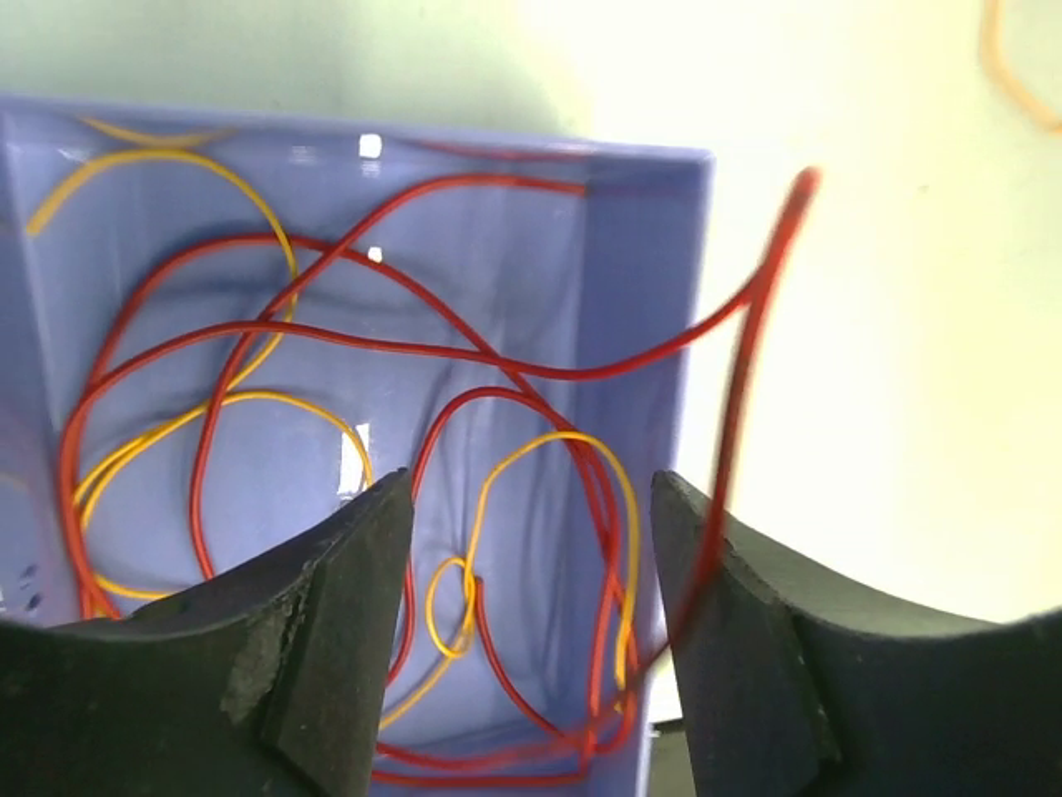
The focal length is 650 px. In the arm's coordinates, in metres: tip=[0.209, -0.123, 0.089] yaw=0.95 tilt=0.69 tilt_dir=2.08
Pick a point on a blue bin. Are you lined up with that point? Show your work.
Blue bin: at (566, 281)
Going straight down, the gripper lands at: (457, 402)
Error right in the image ≈ 0.039 m
Error up in the image ≈ 0.039 m
Image right, in the arm's axes = (cos(yaw), sin(yaw)) = (cos(0.95), sin(0.95)) = (0.582, 0.813)
Image up, in the arm's axes = (-sin(yaw), cos(yaw)) = (-0.813, 0.582)
Move = error right × image right + error up × image up = 0.039 × (0.582, 0.813) + 0.039 × (-0.813, 0.582) = (-0.009, 0.054) m
Target = tip + move = (0.209, -0.123) + (-0.009, 0.054) = (0.200, -0.069) m
Distance to move = √((-0.009)² + 0.054²) = 0.055 m
Lined up (within 0.02 m)? 0.055 ≥ 0.02, so no
